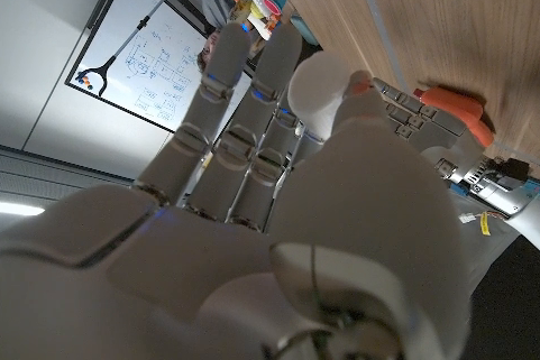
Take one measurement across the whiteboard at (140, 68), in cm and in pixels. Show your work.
Real span ≈ 76.1 cm
Endpoints: (120, 107), (173, 10)
Apparent span = √((173 − 120)² + (107 − 10)²) = 111 px
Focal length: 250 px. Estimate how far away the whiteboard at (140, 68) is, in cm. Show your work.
Depth = focal length × real span ÷ apparent span = 250 × 76.1 ÷ 111 = 171.4 cm
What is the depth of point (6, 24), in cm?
150.8
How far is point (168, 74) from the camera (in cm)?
190.2
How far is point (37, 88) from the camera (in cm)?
173.3
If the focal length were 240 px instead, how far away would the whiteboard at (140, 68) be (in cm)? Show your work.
Depth = focal length × real span ÷ apparent span = 240 × 76.1 ÷ 111 = 164.5 cm
